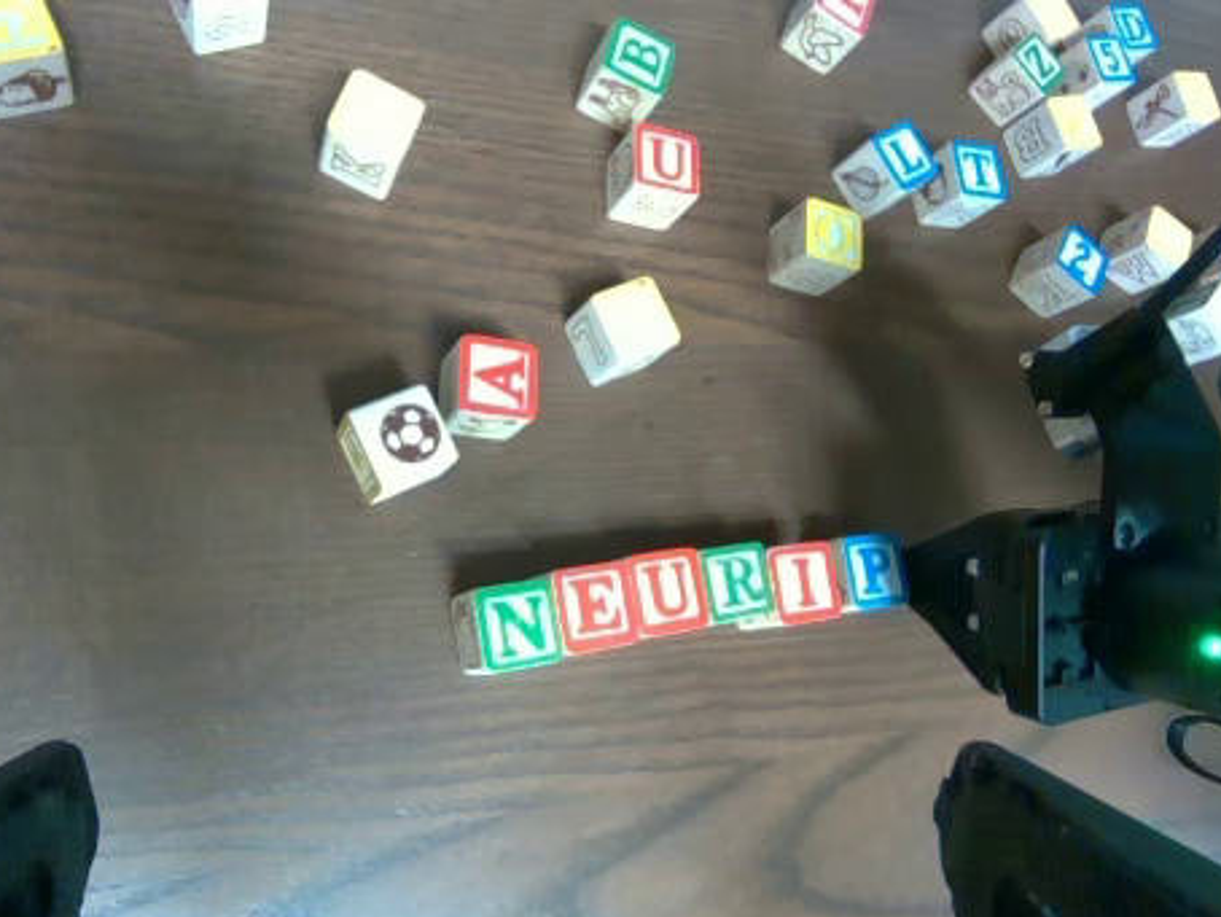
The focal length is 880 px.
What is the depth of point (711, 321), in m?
0.393
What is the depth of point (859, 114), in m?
0.453
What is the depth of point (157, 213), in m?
0.322
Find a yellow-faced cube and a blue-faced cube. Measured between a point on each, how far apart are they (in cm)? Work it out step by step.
Yellow-faced cube: pixel (816, 232), depth ≈ 38.5 cm
Blue-faced cube: pixel (966, 192), depth ≈ 42.4 cm
Difference across the image ≈ 9.3 cm
Depth difference = 42.4 - 38.5 = 3.9 cm
Total distance = √(difference across the image² + depth difference²) = √(9.3² + 3.9²) = 10.1 cm
